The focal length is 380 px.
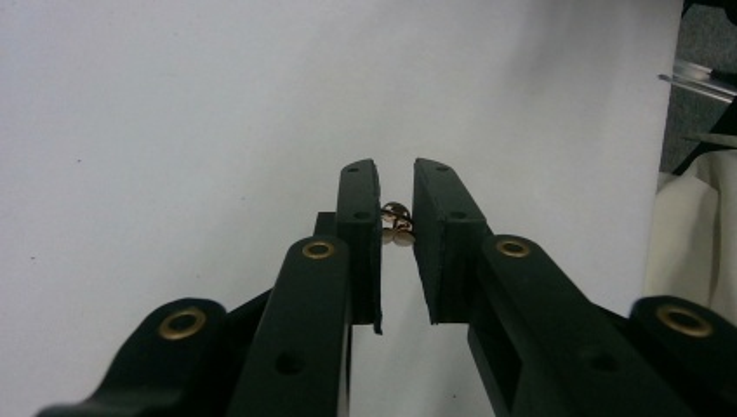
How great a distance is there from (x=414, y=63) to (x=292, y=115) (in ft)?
0.220

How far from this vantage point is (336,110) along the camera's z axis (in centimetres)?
17.8

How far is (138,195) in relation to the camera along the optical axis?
16.1 centimetres

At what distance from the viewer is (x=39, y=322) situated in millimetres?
140

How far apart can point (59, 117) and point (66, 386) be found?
122mm

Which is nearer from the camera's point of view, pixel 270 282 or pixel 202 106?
pixel 270 282

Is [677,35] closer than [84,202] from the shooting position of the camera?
No

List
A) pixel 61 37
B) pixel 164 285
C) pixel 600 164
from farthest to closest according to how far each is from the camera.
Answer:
pixel 61 37
pixel 600 164
pixel 164 285

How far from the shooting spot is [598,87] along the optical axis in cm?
18.4

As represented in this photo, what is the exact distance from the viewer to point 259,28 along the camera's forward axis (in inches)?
7.83

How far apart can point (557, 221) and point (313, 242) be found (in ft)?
0.388

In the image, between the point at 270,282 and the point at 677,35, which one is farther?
the point at 677,35

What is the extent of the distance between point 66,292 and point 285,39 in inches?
5.94

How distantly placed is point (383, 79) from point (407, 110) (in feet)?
0.072

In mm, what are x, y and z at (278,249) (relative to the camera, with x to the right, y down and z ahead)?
(-35, 17, 151)

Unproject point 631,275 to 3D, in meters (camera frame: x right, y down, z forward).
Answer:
(0.104, 0.027, 0.146)

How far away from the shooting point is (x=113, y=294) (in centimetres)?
14.4

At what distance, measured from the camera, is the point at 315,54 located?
7.55 inches

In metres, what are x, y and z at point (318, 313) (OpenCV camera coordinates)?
(-0.008, 0.017, 0.060)

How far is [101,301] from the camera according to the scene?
14.3cm

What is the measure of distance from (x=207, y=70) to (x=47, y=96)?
0.077 metres

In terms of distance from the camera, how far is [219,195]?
16.1cm

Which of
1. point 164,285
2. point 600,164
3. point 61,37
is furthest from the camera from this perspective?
point 61,37
